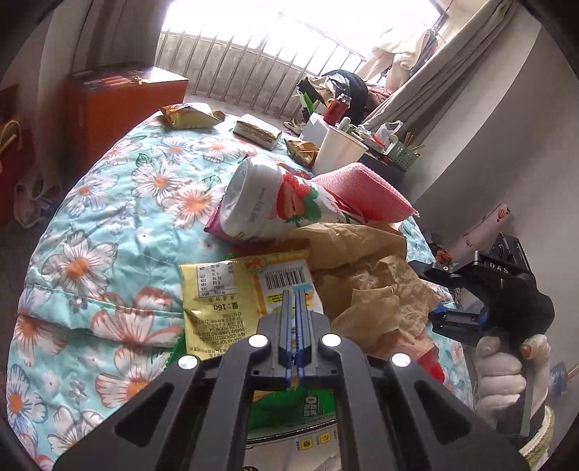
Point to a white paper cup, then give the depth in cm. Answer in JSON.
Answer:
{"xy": [340, 149], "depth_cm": 31.0}

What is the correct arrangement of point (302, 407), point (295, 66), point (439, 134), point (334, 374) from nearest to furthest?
point (334, 374), point (302, 407), point (439, 134), point (295, 66)

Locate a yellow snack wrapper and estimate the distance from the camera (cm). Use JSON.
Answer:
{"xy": [232, 290], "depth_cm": 13.4}

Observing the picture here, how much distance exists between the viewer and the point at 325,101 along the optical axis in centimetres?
130.6

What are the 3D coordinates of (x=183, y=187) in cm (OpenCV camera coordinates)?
(-11.1, -5.9, 20.8)

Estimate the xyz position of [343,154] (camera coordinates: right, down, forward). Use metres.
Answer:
(0.082, -0.136, 0.314)

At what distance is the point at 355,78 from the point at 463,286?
1661 millimetres

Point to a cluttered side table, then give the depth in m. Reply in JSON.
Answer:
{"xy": [391, 145], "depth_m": 1.103}

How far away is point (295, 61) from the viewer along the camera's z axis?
1.555m

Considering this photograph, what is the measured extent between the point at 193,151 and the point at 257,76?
6.626 ft

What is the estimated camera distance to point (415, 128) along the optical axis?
1176mm

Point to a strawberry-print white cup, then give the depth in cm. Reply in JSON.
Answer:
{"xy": [268, 203], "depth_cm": 14.4}

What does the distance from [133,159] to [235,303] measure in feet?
0.682

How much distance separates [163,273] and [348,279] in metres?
0.139

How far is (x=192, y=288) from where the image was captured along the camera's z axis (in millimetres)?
130

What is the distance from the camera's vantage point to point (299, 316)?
0.097 metres

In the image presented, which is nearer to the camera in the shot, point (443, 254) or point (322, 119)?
point (322, 119)

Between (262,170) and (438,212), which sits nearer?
(262,170)

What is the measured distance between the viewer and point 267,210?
0.476 ft

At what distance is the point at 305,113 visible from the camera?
1.356m

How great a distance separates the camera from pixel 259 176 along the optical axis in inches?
5.55

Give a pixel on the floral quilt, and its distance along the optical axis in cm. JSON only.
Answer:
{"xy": [119, 203], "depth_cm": 16.1}

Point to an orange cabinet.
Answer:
(119,105)
